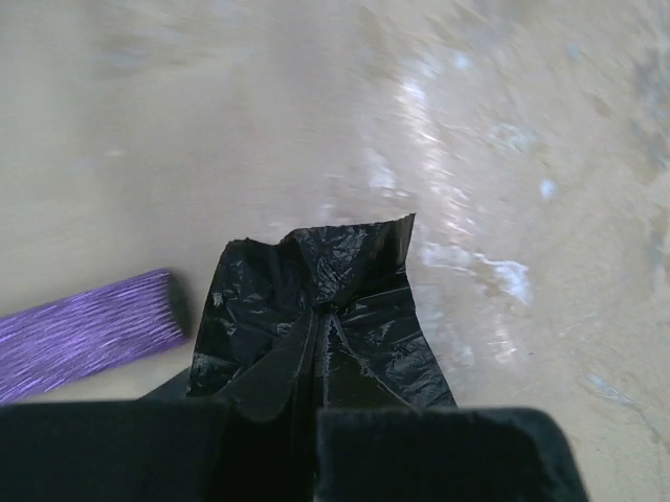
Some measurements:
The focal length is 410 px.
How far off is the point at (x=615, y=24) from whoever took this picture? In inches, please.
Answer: Depth: 8.0 in.
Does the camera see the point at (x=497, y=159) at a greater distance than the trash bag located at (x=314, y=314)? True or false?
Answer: true
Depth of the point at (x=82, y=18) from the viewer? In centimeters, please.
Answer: Roughly 20.8 cm.
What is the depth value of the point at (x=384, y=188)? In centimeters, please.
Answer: It's 20.3 cm away.
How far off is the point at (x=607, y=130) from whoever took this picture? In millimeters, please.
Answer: I'd say 201 mm.
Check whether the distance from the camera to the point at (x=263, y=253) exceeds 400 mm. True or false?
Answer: false
